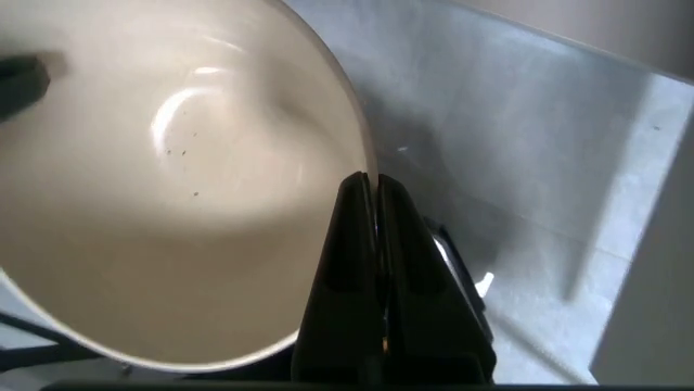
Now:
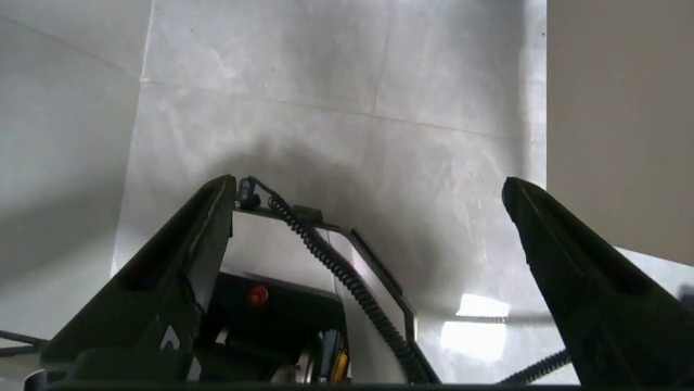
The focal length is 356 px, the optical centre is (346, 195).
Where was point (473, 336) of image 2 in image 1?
out of view
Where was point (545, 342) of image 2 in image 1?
out of view
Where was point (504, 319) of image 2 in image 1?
out of view
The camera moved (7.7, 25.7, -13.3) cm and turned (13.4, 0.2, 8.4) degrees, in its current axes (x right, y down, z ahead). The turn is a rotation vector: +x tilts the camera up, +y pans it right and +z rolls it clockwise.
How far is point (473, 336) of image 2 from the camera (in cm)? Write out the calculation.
Same point in image 1: out of view, so can't triangulate
Estimated depth: about 72.3 cm
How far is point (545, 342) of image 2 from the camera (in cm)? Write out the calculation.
Same point in image 1: out of view, so can't triangulate
Estimated depth: about 69.8 cm
